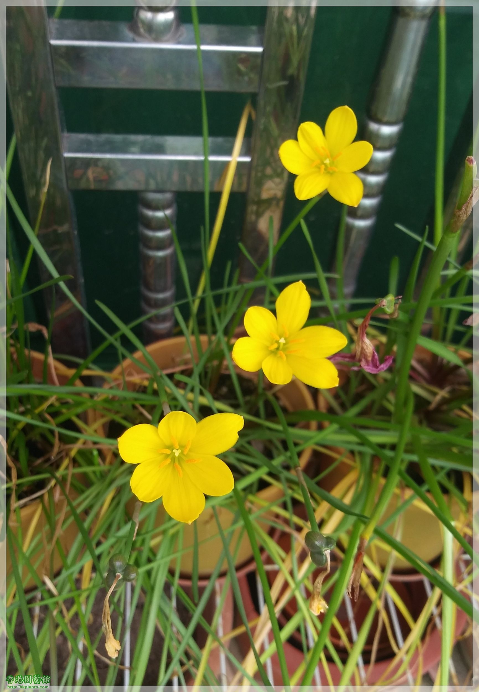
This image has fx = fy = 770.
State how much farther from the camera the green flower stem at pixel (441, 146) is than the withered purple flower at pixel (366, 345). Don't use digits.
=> five centimetres
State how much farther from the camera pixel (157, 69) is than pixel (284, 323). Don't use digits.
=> five centimetres
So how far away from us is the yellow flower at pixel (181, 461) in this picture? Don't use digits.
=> twenty-nine centimetres
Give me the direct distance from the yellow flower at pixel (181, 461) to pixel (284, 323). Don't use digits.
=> seven centimetres
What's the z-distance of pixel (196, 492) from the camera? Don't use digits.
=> twenty-eight centimetres
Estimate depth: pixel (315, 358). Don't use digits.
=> thirty-one centimetres
